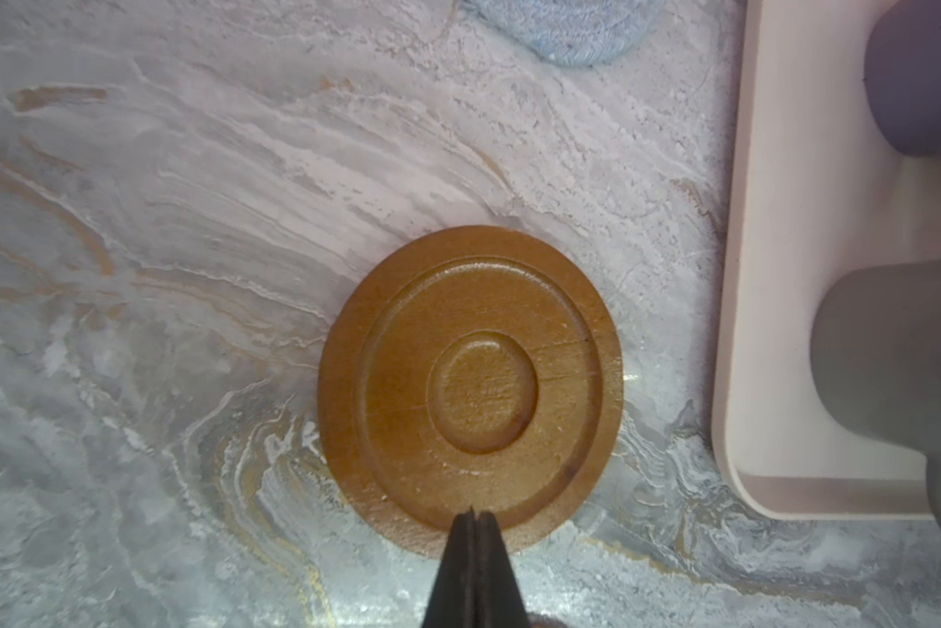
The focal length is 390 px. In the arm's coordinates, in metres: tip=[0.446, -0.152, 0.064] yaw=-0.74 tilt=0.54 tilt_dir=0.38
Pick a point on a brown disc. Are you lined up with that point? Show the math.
Brown disc: at (471, 395)
Where the gripper would land: (441, 466)
Gap right in the image: about 0.011 m
Gap up in the image: about 0.022 m
Image right, in the arm's axes = (cos(yaw), sin(yaw)) = (cos(-0.74), sin(-0.74)) = (0.738, -0.674)
Image up, in the arm's axes = (-sin(yaw), cos(yaw)) = (0.674, 0.738)
Move = gap right * image right + gap up * image up = 0.011 * (0.738, -0.674) + 0.022 * (0.674, 0.738) = (0.023, 0.009) m
New position = tip + move = (0.446, -0.152) + (0.023, 0.009) = (0.469, -0.143) m
Length of the move = sqrt(0.023^2 + 0.009^2) = 0.025 m
Lined up (within 0.02 m)? 0.025 >= 0.02, so no
